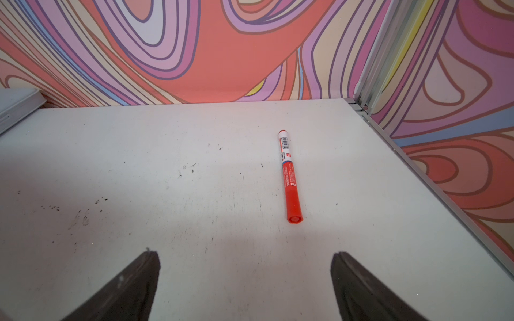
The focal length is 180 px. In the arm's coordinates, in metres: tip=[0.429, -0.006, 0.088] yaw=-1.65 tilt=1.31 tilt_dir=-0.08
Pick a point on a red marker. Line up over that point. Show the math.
Red marker: at (295, 217)
Where the gripper would land: (247, 302)
Error right in the image: about 0.051 m
Error up in the image: about 0.069 m
Image right, in the arm's axes = (cos(yaw), sin(yaw)) = (cos(-1.65), sin(-1.65)) = (-0.079, -0.997)
Image up, in the arm's axes = (-sin(yaw), cos(yaw)) = (0.997, -0.079)
Move = error right * image right + error up * image up = 0.051 * (-0.079, -0.997) + 0.069 * (0.997, -0.079) = (0.065, -0.056) m
New position = tip + move = (0.429, -0.006) + (0.065, -0.056) = (0.494, -0.062) m
Distance to move = sqrt(0.065^2 + (-0.056)^2) = 0.086 m
Lined up already (within 0.02 m)? 0.086 >= 0.02, so no
